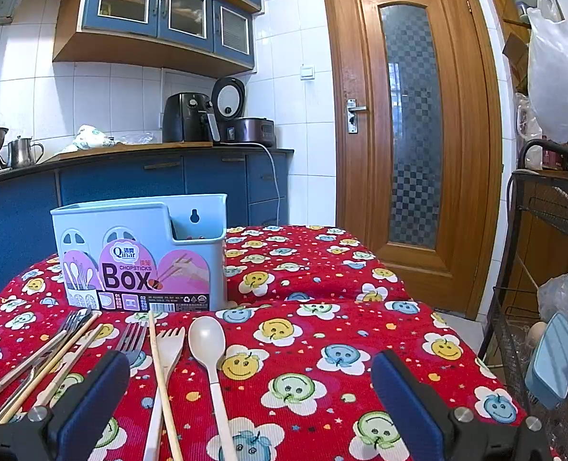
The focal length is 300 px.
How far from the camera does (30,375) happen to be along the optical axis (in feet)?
0.449

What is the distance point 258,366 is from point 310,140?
151.7 cm

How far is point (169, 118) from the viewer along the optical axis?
1.252 meters

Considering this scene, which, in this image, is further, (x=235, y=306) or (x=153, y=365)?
(x=235, y=306)

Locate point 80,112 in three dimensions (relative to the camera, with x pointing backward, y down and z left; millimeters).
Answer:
(-1019, -575, 888)

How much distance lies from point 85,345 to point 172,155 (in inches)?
33.90

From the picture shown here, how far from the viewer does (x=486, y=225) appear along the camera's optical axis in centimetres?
118.4

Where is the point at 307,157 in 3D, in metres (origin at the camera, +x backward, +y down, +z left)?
(-1.599, -0.408, -0.136)

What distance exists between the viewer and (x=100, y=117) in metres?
1.114

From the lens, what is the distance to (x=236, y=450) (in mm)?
114

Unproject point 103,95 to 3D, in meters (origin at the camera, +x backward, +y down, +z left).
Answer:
(-1.101, -0.684, 0.827)

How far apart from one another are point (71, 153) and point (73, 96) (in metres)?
0.668

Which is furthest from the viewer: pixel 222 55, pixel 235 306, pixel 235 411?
pixel 222 55

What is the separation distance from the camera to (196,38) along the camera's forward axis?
1.180 m

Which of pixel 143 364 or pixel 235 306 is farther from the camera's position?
pixel 235 306

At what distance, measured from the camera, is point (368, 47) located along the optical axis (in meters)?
1.249

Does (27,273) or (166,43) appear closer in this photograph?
(27,273)

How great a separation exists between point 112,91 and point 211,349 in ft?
4.755

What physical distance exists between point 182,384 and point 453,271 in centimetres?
147.8

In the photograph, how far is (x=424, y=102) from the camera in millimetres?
1214

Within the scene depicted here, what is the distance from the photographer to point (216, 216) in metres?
0.310

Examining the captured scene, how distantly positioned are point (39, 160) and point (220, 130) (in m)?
0.901

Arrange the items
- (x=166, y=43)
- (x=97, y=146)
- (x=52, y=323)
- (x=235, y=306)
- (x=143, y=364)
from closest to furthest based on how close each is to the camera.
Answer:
(x=143, y=364) → (x=52, y=323) → (x=235, y=306) → (x=97, y=146) → (x=166, y=43)
